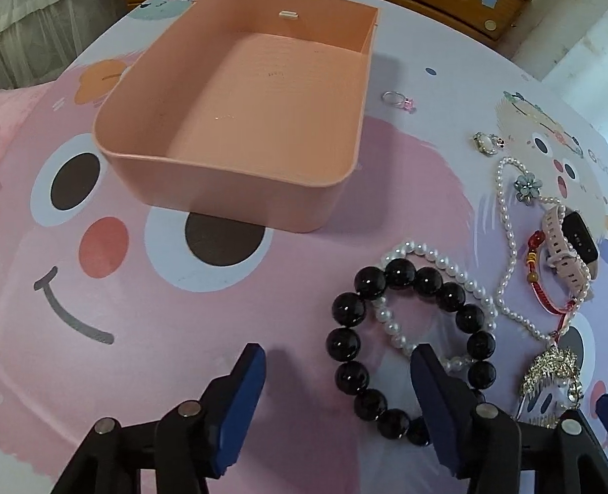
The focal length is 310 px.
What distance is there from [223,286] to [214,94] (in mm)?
129

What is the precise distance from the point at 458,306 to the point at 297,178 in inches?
4.25

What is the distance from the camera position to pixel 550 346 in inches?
5.71

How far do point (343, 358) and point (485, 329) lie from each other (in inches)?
3.46

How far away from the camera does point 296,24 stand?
19.8cm

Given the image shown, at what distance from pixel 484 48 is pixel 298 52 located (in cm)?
25.8

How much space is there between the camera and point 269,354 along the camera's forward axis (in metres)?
0.132

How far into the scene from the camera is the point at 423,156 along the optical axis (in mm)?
184

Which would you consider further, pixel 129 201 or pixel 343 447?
pixel 129 201

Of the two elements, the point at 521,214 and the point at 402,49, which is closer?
the point at 521,214

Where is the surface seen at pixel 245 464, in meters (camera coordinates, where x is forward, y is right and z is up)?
(0.112, -0.030, -0.098)

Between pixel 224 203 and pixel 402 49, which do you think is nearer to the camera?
pixel 224 203

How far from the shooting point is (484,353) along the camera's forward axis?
128 millimetres

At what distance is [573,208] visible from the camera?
198 mm

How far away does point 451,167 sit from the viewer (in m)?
0.185

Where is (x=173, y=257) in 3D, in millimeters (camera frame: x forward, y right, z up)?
(143, -65, -4)

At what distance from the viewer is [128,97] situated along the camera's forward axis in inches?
5.22
